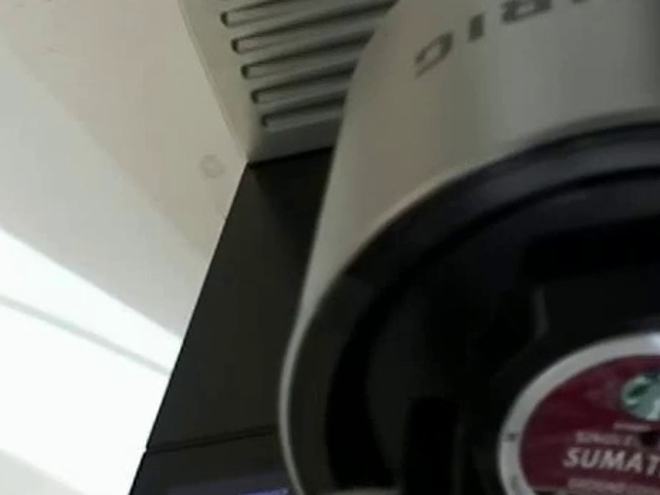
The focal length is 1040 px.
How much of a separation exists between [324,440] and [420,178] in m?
0.05

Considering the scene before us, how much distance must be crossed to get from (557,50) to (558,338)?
43mm

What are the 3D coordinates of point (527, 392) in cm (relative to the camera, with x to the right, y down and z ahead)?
(3.0, 2.2, 15.6)

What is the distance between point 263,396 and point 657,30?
184 millimetres

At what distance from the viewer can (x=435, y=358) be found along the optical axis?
0.17 meters

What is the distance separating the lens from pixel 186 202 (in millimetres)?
499

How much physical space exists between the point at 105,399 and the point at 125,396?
1.1 cm

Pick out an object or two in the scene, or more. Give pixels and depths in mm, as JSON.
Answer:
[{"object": "coffee pod", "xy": [643, 471], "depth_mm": 165}]

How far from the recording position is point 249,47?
1.337 ft

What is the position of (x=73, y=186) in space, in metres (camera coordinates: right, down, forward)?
(-0.115, -0.027, 0.501)

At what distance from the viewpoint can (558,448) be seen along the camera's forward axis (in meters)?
0.16

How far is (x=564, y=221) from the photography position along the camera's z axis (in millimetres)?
147

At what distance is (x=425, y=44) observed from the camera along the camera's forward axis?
185 millimetres

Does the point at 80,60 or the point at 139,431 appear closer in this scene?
the point at 80,60

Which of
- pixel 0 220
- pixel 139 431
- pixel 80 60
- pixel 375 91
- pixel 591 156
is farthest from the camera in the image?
pixel 139 431

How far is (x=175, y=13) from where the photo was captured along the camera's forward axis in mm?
447

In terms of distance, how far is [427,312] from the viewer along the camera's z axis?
0.16 m

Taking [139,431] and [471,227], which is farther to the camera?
[139,431]
